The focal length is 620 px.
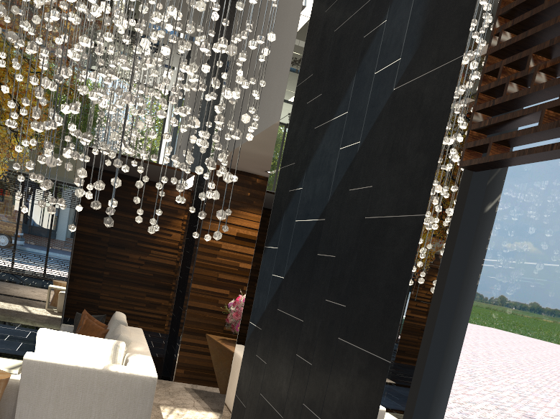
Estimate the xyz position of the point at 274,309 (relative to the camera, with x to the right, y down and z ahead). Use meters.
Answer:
(-0.03, 0.63, 3.95)

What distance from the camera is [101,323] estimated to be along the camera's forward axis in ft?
22.0

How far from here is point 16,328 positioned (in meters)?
8.60

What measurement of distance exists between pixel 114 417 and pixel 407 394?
3360mm

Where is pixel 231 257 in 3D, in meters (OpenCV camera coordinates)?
(-0.61, 0.60, 8.02)

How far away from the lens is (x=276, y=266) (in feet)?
13.6

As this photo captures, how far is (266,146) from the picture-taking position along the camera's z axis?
613 centimetres

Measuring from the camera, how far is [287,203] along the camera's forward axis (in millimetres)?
4223

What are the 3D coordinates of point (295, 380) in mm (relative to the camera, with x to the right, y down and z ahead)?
(86, 909, 3249)

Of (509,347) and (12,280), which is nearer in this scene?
(509,347)

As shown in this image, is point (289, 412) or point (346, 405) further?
point (289, 412)

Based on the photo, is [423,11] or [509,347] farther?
[423,11]

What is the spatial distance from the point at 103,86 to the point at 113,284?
4.12 metres

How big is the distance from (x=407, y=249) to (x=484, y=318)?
0.63m

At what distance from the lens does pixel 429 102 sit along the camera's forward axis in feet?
8.35

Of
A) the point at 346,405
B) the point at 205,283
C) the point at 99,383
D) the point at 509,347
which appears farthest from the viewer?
the point at 205,283

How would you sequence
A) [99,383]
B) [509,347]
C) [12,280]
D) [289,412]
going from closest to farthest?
1. [509,347]
2. [289,412]
3. [99,383]
4. [12,280]

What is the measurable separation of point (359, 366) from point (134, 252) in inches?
389

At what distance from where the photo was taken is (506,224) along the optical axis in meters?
1.83

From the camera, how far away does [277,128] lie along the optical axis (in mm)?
5257

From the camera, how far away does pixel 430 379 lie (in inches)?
76.0

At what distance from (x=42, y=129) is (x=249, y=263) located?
531 centimetres

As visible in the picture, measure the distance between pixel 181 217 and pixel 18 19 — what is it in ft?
16.2
